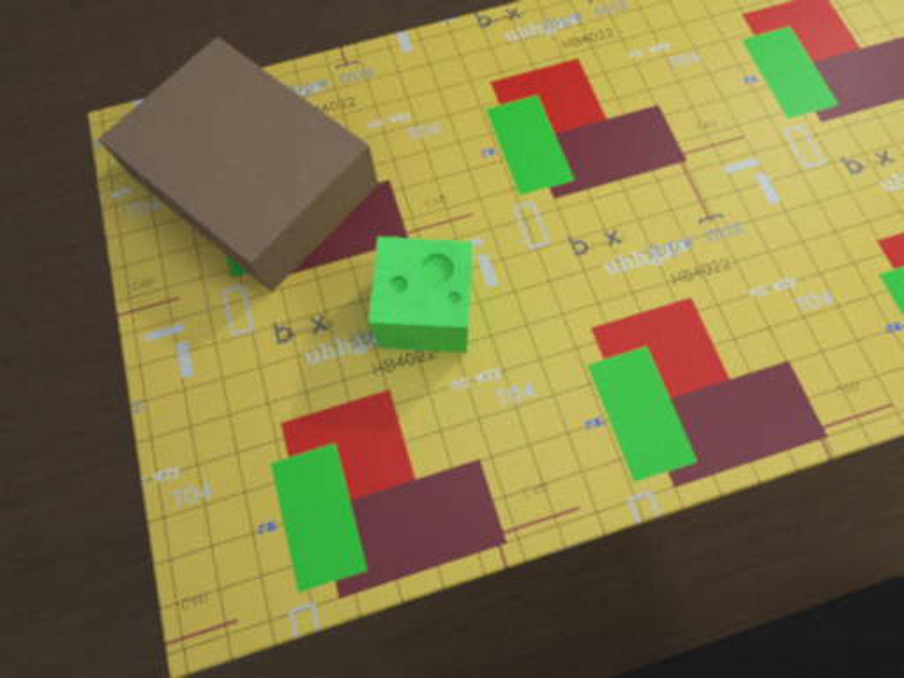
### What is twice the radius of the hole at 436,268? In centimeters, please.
2.7 cm

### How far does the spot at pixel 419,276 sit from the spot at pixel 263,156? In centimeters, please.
18.0 cm

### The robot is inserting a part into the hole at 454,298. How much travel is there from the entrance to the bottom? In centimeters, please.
0.5 cm

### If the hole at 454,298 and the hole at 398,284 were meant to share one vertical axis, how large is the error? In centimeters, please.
4.6 cm

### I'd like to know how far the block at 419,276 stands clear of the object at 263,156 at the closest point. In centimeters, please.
6.7 cm

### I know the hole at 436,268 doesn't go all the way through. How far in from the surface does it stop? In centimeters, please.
0.7 cm

